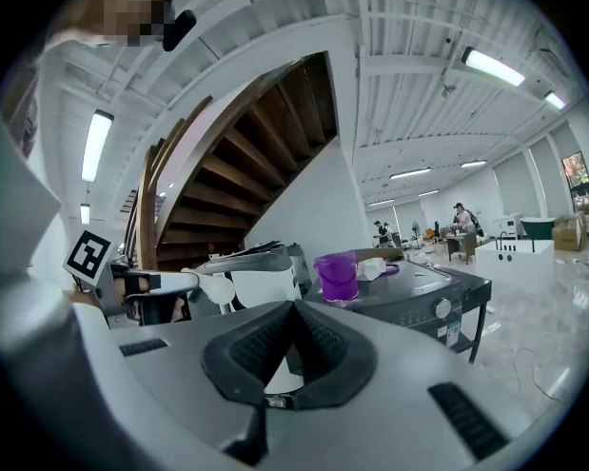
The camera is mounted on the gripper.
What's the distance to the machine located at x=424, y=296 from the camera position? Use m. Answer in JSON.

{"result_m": 0.336}

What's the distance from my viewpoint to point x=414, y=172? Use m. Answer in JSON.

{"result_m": 2.673}

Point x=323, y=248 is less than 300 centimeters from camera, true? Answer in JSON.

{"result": true}

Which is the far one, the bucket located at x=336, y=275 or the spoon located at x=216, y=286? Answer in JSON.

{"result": "bucket"}

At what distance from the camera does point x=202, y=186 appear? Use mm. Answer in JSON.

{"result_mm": 1153}

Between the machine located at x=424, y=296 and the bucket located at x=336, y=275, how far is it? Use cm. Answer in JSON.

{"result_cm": 30.6}

